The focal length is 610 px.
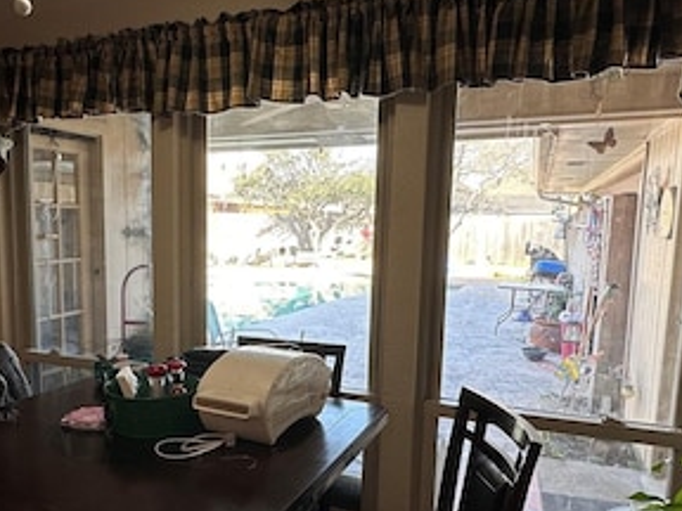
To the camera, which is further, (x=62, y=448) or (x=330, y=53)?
(x=330, y=53)

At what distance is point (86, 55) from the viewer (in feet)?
8.04

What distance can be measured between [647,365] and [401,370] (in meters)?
0.78

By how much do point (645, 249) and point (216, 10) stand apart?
5.72 feet

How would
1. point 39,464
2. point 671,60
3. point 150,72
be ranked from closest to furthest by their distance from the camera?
point 39,464, point 671,60, point 150,72

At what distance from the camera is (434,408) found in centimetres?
224

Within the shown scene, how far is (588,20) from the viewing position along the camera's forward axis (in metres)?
1.92

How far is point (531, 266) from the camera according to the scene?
2226 mm

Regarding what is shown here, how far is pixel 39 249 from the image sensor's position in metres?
2.87

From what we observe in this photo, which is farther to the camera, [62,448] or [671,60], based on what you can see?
[671,60]

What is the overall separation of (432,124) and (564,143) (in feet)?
1.44

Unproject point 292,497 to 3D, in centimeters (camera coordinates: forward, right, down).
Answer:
(128, -11, 53)

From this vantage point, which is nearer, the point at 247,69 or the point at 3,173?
the point at 247,69

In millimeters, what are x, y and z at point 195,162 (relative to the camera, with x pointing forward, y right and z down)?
(2521, -630, -384)

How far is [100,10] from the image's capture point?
2546 mm

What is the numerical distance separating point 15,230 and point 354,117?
5.78 feet

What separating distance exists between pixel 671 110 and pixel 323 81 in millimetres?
1085

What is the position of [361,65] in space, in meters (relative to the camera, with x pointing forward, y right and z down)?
(2.13, 0.04, -0.63)

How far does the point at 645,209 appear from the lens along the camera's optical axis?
7.11 ft

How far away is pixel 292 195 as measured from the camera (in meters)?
2.47

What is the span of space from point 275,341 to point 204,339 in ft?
1.56

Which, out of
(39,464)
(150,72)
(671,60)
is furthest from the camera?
(150,72)

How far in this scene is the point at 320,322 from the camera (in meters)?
2.47
